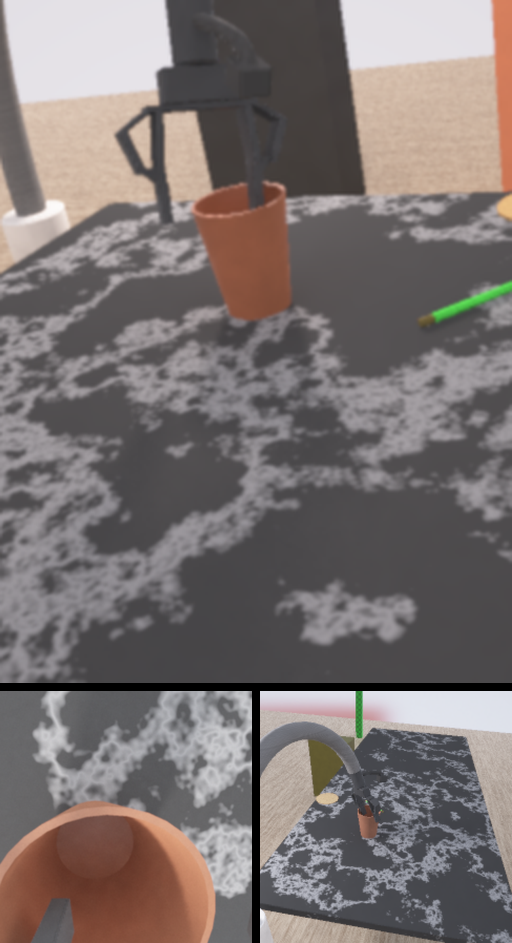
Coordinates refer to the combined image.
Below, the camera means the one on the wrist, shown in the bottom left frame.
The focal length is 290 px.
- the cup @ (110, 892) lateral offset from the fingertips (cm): left 2.9
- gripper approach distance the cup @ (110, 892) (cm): 5.9
